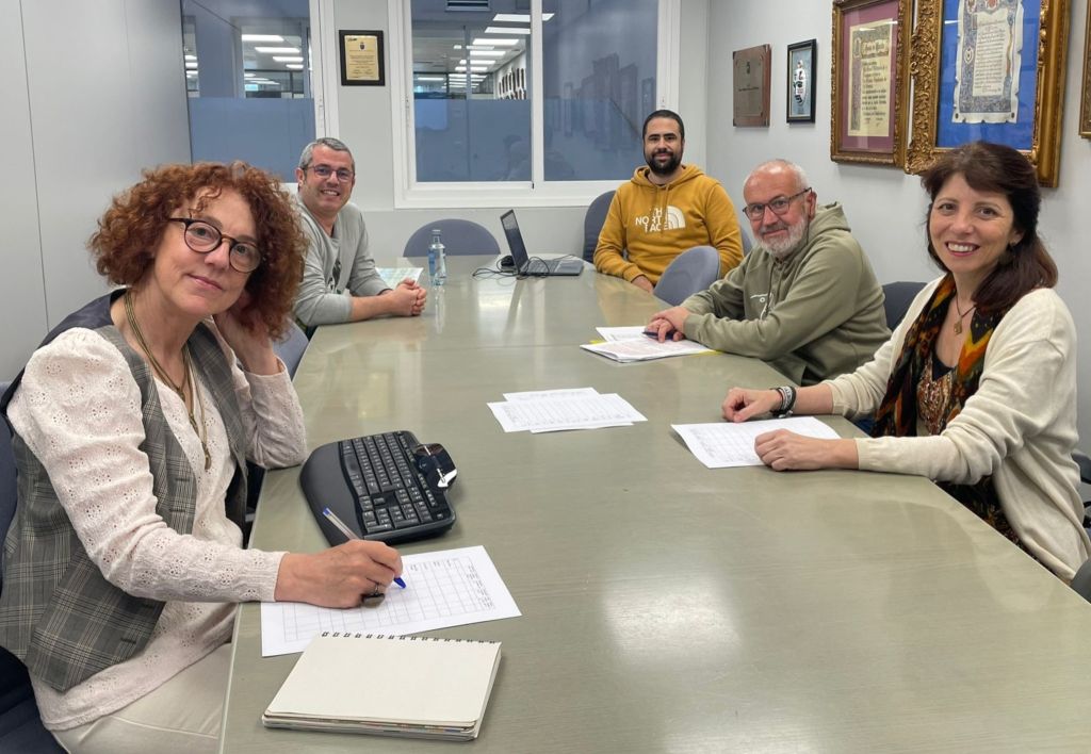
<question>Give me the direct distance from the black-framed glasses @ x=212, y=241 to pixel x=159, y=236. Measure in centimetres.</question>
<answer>7</answer>
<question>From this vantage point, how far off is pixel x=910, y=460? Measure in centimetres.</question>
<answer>202</answer>
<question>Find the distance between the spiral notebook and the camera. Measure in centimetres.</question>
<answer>147</answer>
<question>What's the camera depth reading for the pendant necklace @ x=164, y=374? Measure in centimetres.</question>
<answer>187</answer>
